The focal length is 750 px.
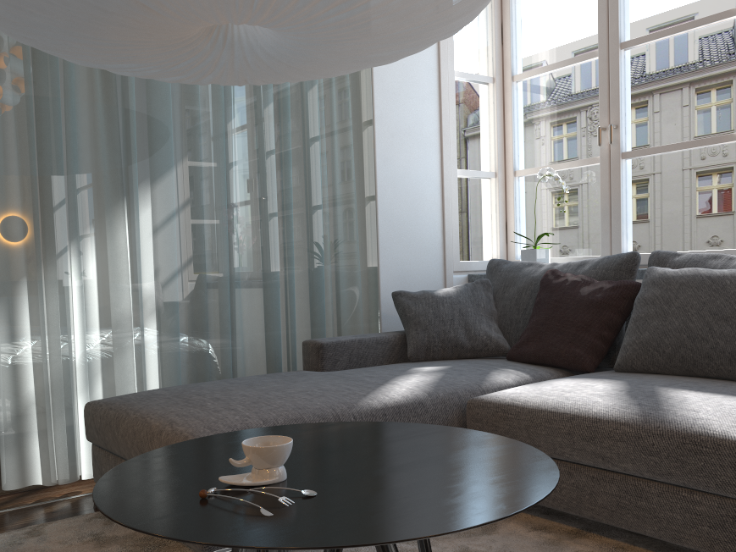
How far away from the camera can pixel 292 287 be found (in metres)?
3.49

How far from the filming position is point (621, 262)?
3.11 metres

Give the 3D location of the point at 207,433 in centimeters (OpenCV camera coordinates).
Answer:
(-44, 43, 202)

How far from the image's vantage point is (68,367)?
286 centimetres

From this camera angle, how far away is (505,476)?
50.8 inches

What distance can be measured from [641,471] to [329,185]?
2.10 meters

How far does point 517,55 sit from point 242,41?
132 feet

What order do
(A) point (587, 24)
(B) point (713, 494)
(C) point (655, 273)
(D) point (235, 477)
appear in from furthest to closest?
1. (A) point (587, 24)
2. (C) point (655, 273)
3. (B) point (713, 494)
4. (D) point (235, 477)

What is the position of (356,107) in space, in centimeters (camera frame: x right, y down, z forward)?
(-6, -83, 374)

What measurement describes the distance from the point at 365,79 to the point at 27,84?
1.60m

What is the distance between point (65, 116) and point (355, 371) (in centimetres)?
150

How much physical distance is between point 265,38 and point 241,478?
129 centimetres

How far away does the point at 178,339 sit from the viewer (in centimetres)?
313

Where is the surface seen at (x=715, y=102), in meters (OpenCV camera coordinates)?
(26.24, -13.03, 58.30)

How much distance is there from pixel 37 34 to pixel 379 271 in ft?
7.08

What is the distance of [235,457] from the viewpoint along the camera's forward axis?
4.87 ft

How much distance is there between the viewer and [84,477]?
2.88m

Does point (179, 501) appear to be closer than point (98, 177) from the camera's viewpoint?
Yes

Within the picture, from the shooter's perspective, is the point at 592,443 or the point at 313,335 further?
the point at 313,335

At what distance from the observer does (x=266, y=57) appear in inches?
85.8

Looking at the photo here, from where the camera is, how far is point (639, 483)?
201cm

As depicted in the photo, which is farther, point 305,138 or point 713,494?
point 305,138

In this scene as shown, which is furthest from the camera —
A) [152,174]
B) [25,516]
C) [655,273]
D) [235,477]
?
[152,174]
